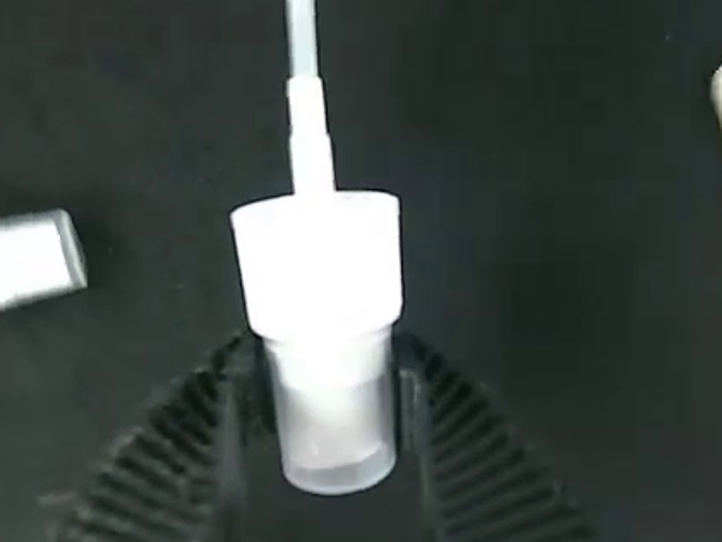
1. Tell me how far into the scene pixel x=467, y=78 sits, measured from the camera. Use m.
0.196
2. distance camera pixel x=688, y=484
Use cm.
21.6
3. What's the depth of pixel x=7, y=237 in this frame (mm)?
178
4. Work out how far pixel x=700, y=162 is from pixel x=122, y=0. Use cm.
15.2
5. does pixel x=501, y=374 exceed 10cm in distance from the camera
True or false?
True
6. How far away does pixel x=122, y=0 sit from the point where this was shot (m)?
0.183
